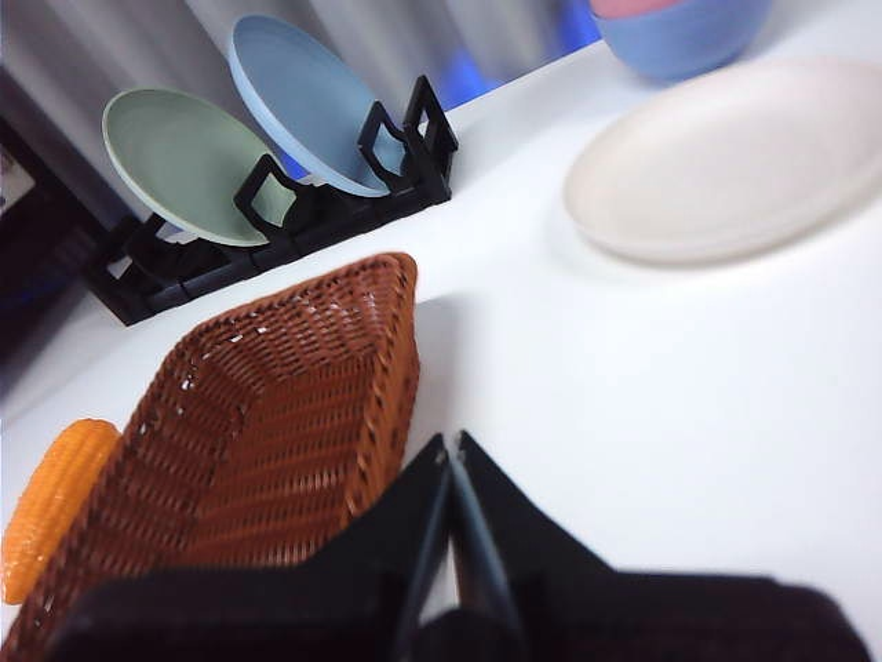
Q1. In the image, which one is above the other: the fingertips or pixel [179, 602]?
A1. the fingertips

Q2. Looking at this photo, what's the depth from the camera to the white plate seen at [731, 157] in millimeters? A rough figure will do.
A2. 423

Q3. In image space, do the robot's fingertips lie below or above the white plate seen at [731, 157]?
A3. below

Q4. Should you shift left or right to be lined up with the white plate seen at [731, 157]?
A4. right

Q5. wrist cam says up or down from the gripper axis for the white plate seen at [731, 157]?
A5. up

